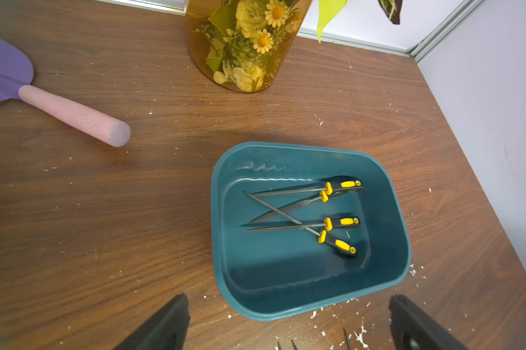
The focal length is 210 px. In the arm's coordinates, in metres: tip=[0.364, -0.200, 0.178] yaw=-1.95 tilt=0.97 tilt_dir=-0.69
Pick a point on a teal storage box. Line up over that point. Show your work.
Teal storage box: pixel (281, 275)
Spot straight below the gripper: (227, 291)
Offset right in the image ≈ 0.061 m
Offset up in the image ≈ 0.016 m
Image right, in the arm's axes = (cos(yaw), sin(yaw)) = (cos(-1.95), sin(-1.95)) = (-0.370, -0.929)
Image up, in the arm's axes = (-sin(yaw), cos(yaw)) = (0.929, -0.370)
Move = offset right * image right + offset up * image up = 0.061 * (-0.370, -0.929) + 0.016 * (0.929, -0.370) = (-0.008, -0.063) m
Target = tip + move = (0.364, -0.200) + (-0.008, -0.063) = (0.356, -0.263) m
Distance to move = sqrt((-0.008)^2 + (-0.063)^2) = 0.064 m
Lined up before moving (within 0.02 m)? 0.064 >= 0.02, so no
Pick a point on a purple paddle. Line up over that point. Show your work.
Purple paddle: pixel (85, 117)
Spot straight below the gripper: (227, 291)
Offset right in the image ≈ -0.158 m
Offset up in the image ≈ 0.145 m
Image right, in the arm's axes = (cos(yaw), sin(yaw)) = (cos(-1.95), sin(-1.95)) = (-0.370, -0.929)
Image up, in the arm's axes = (-sin(yaw), cos(yaw)) = (0.929, -0.370)
Move = offset right * image right + offset up * image up = -0.158 * (-0.370, -0.929) + 0.145 * (0.929, -0.370) = (0.193, 0.093) m
Target = tip + move = (0.364, -0.200) + (0.193, 0.093) = (0.557, -0.107) m
Distance to move = sqrt(0.193^2 + 0.093^2) = 0.214 m
Lined up before moving (within 0.02 m)? 0.214 >= 0.02, so no
